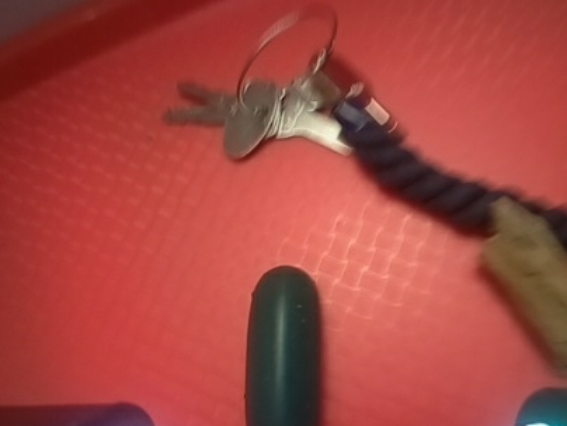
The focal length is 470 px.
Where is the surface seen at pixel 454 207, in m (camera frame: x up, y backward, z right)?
(0.003, -0.171, 0.064)

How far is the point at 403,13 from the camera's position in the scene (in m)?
0.211

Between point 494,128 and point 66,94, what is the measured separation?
196 millimetres

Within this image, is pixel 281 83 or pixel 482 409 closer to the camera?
pixel 482 409

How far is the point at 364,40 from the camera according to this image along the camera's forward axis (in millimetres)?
210

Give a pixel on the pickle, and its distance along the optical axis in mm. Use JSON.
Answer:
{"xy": [285, 370], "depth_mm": 148}

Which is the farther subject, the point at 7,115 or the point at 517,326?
the point at 7,115

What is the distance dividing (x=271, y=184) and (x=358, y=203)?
0.037 m

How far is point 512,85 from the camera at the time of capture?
19.1cm

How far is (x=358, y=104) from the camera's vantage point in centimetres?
19.2

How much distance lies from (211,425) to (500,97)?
176 millimetres

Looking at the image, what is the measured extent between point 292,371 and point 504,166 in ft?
0.380

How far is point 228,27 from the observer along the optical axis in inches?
8.89

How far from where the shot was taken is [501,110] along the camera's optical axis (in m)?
0.188

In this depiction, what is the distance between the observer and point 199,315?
184 millimetres

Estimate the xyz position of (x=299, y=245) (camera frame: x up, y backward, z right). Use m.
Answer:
(-0.013, -0.186, 0.006)

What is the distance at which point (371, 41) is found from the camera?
209mm
